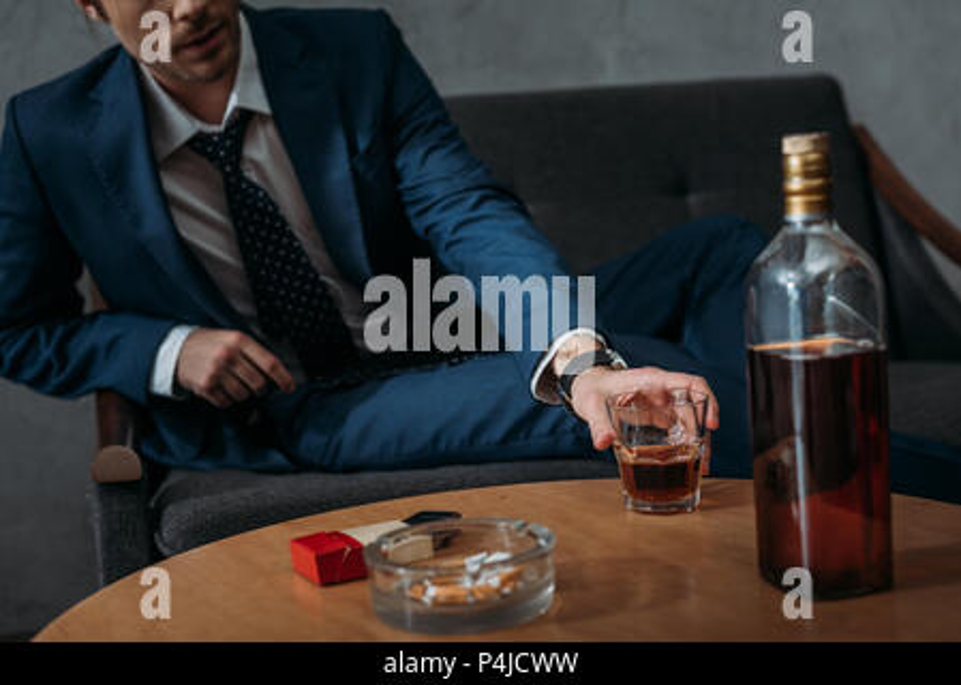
Operator: width of the dark patterned tie at <279, 264> (cm)?
Robot: 7 centimetres
Operator: If I'm looking through this camera, how far away is the shirt cuff at <548, 367> (cm)?
Robot: 157 centimetres
Operator: Grasp planning: width of the gold bottle cap at <807, 174> (cm)?
Robot: 3 centimetres
Operator: checking depth order, the suit sleeve at <461, 198> or the glass ashtray nearer the camera?
Robot: the glass ashtray
Operator: Estimate depth: the dark patterned tie at <279, 264>. [cm]
Robot: 193 centimetres
Operator: i need the depth for the gold bottle cap at <807, 174>
[cm]
Robot: 111 centimetres
